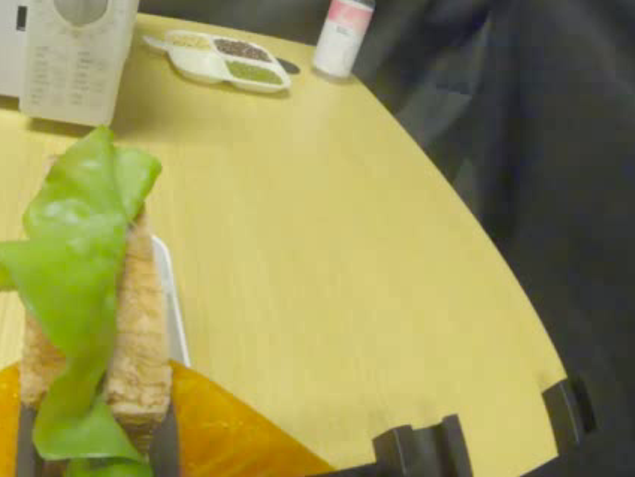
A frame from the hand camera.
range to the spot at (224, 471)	9.2 cm
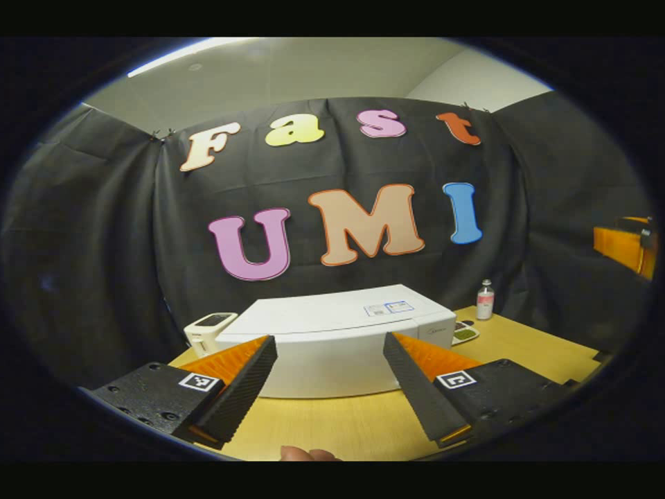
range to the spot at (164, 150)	66.0 cm
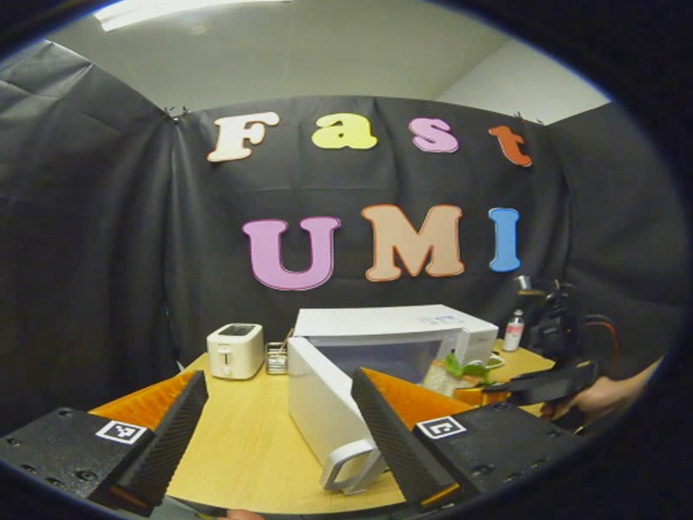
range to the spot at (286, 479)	30.1 cm
